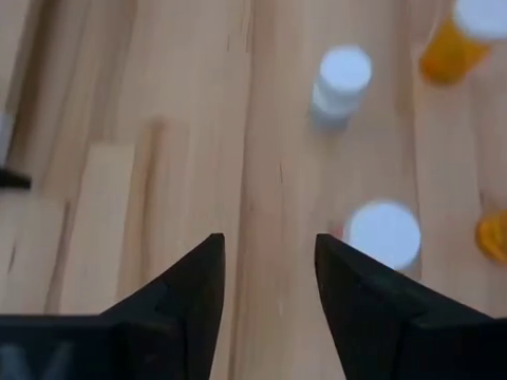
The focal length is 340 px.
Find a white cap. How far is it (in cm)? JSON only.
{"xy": [381, 232], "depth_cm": 19.3}
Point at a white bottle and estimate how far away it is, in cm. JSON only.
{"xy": [343, 78], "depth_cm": 22.3}
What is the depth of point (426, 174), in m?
0.28
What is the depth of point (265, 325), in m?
0.26
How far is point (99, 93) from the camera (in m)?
0.31
